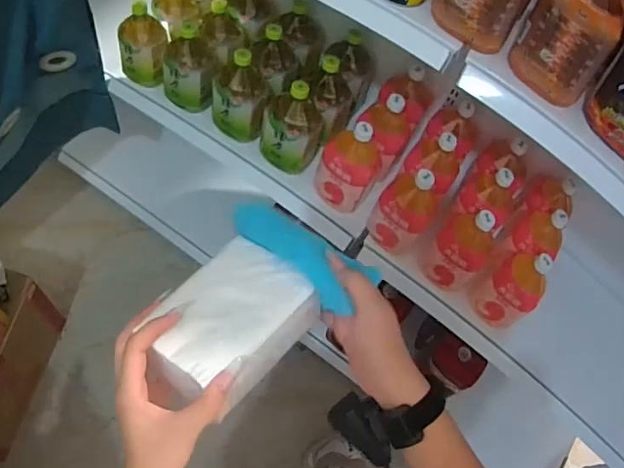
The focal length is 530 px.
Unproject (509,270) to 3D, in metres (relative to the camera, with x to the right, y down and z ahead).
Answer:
(0.350, 0.055, 0.874)

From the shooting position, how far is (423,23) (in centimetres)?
60.3

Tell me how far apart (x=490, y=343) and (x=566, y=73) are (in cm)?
55.6

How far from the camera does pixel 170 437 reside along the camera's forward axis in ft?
1.140

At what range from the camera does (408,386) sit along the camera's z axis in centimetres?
40.4

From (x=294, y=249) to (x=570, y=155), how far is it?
1.208 feet

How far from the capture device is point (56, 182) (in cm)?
149.2

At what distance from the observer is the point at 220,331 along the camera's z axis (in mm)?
380

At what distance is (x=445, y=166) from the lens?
0.906 metres

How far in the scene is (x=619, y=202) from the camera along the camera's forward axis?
0.559m

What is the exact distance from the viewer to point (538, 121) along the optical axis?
1.887 ft

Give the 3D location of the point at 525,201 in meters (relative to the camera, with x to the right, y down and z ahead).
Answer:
(0.425, -0.068, 0.972)

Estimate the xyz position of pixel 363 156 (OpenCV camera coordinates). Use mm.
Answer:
(91, -131, 892)

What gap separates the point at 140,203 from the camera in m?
1.503
